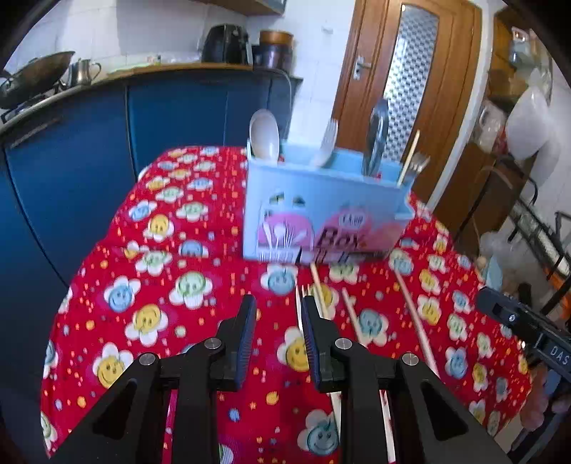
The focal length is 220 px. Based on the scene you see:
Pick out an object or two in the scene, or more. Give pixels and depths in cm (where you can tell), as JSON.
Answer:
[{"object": "light blue utensil box", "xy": [321, 211], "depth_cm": 19.0}, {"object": "wooden door", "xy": [410, 67]}, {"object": "white spoon", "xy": [265, 134], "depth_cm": 18.5}]

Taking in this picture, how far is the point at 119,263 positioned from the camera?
19.2cm

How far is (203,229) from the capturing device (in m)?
0.260

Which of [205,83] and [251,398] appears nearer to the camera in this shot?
[251,398]

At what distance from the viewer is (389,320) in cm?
19.2

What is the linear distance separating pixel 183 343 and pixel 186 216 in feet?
0.537

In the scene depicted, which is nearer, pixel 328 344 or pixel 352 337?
pixel 328 344

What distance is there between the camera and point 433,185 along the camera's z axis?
49.27 inches

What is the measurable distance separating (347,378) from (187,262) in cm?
19.3

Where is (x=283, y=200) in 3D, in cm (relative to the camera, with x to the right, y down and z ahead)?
(0.3, -3.7, 18.2)

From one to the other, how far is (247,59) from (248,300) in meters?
1.244

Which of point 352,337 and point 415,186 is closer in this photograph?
point 352,337

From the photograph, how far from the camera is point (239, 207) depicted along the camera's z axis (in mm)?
292

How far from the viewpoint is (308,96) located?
128.8 centimetres

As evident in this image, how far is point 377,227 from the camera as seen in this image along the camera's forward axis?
0.215 meters

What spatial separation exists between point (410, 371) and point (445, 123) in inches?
63.22

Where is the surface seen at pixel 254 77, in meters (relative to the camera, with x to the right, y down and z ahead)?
(-0.125, -0.814, 0.843)

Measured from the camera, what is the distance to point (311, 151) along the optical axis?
0.693ft
